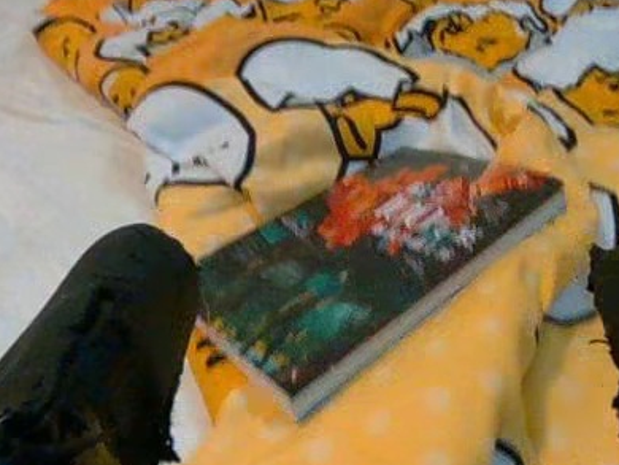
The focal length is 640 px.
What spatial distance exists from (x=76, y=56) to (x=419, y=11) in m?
0.394

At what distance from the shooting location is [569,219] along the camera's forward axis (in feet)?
1.182

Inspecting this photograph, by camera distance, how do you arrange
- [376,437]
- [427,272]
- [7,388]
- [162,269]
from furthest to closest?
[427,272] > [376,437] > [162,269] > [7,388]

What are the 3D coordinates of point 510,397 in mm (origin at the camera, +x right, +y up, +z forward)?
(89, -74, 287)

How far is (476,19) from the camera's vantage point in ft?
2.293

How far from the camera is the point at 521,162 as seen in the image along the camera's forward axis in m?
0.398

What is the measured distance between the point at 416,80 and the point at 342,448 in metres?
0.333

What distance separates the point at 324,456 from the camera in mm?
274

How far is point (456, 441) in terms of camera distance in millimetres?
265

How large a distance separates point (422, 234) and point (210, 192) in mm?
150

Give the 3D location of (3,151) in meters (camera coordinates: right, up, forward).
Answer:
(-0.284, 0.075, 0.618)

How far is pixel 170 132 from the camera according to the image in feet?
1.606

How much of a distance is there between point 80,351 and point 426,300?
10.29 inches

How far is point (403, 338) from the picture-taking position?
0.307 m

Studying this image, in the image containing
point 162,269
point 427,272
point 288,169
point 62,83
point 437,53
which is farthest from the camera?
point 62,83

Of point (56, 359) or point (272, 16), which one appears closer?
point (56, 359)

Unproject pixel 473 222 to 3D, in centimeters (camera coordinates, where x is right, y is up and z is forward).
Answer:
(9.1, 0.5, 35.8)

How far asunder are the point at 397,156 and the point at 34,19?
2.296 ft

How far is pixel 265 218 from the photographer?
0.428 m

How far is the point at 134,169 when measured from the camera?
1.816 feet

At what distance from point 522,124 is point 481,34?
0.282 meters

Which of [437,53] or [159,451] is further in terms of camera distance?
[437,53]

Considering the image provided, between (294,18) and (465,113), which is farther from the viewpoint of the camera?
(294,18)
